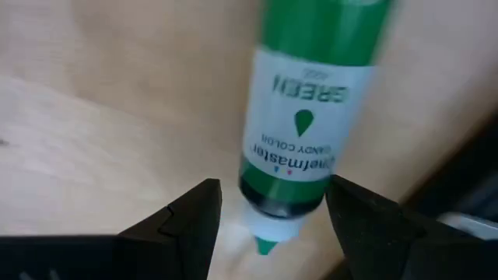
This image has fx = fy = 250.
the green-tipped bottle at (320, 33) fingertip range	6.5 cm
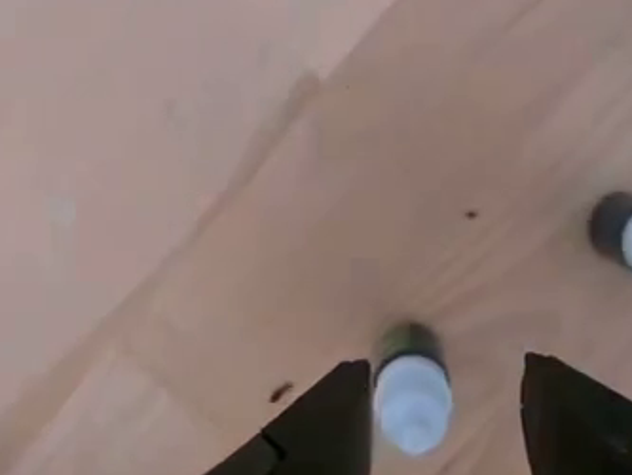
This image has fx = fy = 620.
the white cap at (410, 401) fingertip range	2.1 cm
